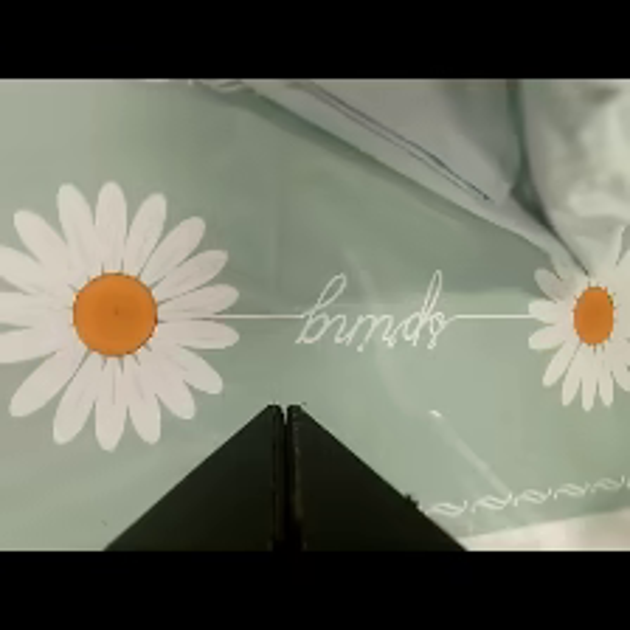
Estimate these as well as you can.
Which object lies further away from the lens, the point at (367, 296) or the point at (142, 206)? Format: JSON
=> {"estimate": "point at (367, 296)"}
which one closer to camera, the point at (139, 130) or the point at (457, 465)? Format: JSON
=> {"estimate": "point at (139, 130)"}
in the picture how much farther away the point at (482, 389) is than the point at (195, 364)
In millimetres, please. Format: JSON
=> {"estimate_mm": 81}
